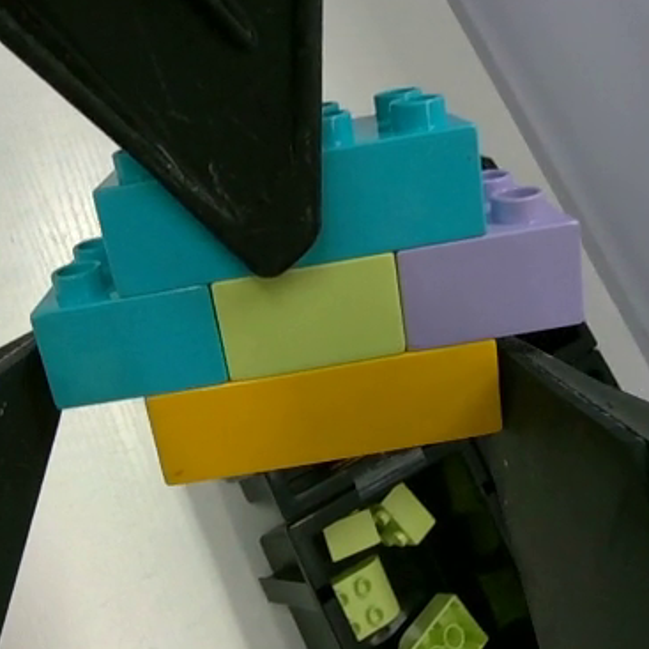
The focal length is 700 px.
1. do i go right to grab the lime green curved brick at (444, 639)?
yes
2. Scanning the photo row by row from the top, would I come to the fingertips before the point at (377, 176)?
no
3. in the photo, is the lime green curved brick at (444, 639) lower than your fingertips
yes
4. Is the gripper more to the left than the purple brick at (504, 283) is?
yes
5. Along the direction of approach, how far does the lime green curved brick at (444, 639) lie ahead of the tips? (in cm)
approximately 0.8 cm
